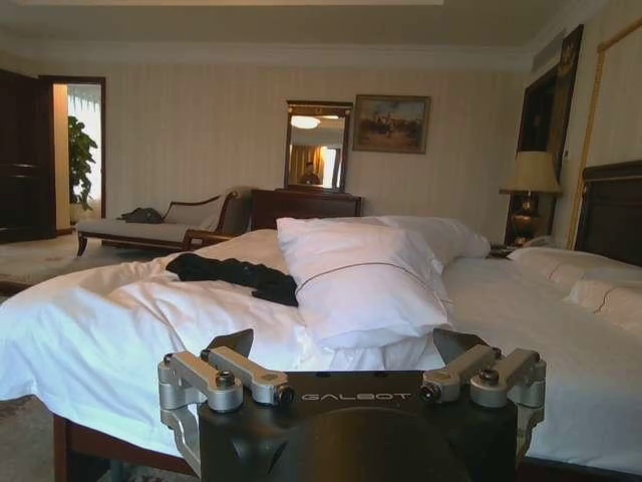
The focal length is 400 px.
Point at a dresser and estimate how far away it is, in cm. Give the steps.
Pixel: (282, 203)
Edges: (252, 209), (360, 209)
Size in the image = 360 - 252 = 108 px
Real size ≈ 111.2 cm
Depth = focal length × real size / size in the image = 400 × 111.2 / 108 = 411.9 cm
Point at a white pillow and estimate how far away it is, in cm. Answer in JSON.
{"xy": [371, 291], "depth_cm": 82.0}
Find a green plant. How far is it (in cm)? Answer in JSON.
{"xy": [81, 145], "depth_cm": 552.1}
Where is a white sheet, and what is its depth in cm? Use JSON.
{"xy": [592, 427], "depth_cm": 80.8}
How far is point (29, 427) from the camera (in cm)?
147.2
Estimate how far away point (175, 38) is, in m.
4.248
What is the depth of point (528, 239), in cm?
289.2
